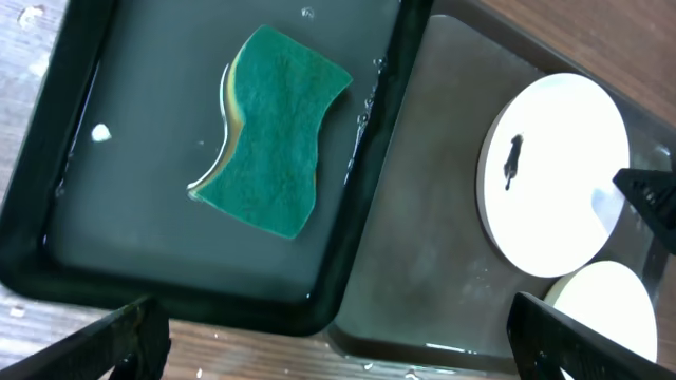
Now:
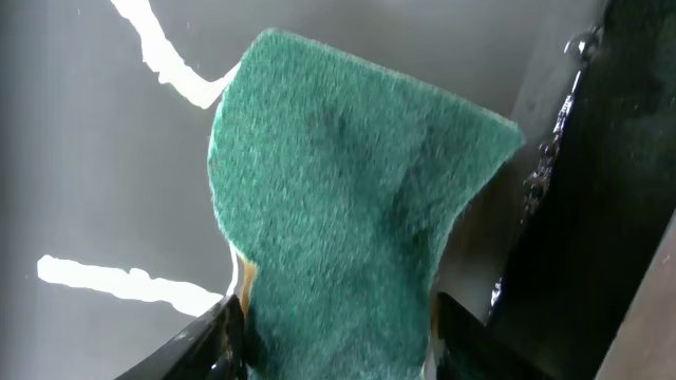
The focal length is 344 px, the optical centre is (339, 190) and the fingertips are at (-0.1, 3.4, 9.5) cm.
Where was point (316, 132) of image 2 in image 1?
[277, 63]
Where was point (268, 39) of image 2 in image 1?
[264, 29]
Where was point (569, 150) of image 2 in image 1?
[376, 102]
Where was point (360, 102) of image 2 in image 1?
[294, 55]
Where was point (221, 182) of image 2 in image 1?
[240, 75]
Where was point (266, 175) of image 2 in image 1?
[258, 74]
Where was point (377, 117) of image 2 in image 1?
[302, 64]
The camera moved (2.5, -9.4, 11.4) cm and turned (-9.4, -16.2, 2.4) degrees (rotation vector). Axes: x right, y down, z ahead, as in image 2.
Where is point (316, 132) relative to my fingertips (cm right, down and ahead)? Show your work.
Same point in image 1: (277, 63)
Lens distortion: small
Corrected for the turn = (277, 63) rotated by (9.4, 16.2, -2.4) degrees = (367, -3)
Parallax in y = -3 − 132 = -135 px
Pixels from centre = -3 − 190 = -193 px
Depth = (focal length × move down − pixels from centre × move ahead) / parallax = (344 × (-9.4) − (-193) × 11.4) / (-135) = (-3233.6 − (-2200.2)) / (-135) = -1033.4 / (-135) = 7.7 cm
Right of the camera = (x − centre x) × depth / focal length = (316 − 339) × 7.7 / 344 = -0.5 cm
Down from the camera = (y − centre y) × depth / focal length = (132 − 190) × 7.7 / 344 = -1.3 cm
From the fingertips = (right, down, depth) − fingertips = (-0.5, -1.3, 7.7) − (-0.1, 3.4, 9.5) = (-0.4, -4.7, -1.8) cm
Is that point where the fingertips would close? no
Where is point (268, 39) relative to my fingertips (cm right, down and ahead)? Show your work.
Same point in image 1: (264, 29)
Lens distortion: small
Corrected for the turn = (264, 29) rotated by (9.4, 16.2, -2.4) degrees = (352, -40)
Parallax in x = 352 − 268 = 84 px
Pixels from centre = 352 − 339 = 13 px
Depth = (focal length × move right − pixels from centre × move ahead) / parallax = (344 × 2.5 − 13 × 11.4) / 84 = (860 − 148.2) / 84 = 711.8 / 84 = 8.5 cm
Right of the camera = (x − centre x) × depth / focal length = (268 − 339) × 8.5 / 344 = -1.8 cm
Down from the camera = (y − centre y) × depth / focal length = (39 − 190) × 8.5 / 344 = -3.7 cm
From the fingertips = (right, down, depth) − fingertips = (-1.8, -3.7, 8.5) − (-0.1, 3.4, 9.5) = (-1.7, -7.1, -1.0) cm
Is that point where the fingertips would close? no
